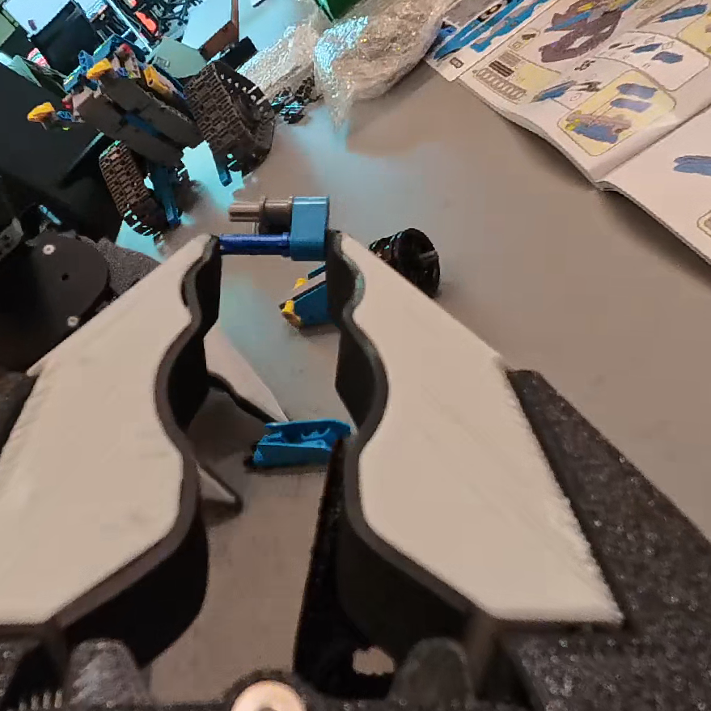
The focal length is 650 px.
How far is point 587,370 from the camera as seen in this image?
22.9 centimetres

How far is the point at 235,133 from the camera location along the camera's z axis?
53.8 centimetres

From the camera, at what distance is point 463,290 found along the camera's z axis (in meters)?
0.292

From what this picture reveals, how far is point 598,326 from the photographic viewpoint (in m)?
0.239

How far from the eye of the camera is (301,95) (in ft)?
1.915

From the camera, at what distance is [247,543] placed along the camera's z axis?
270mm

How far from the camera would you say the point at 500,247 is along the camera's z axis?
0.975 ft

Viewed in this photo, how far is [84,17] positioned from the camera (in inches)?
151.40

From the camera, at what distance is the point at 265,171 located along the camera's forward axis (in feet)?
1.772
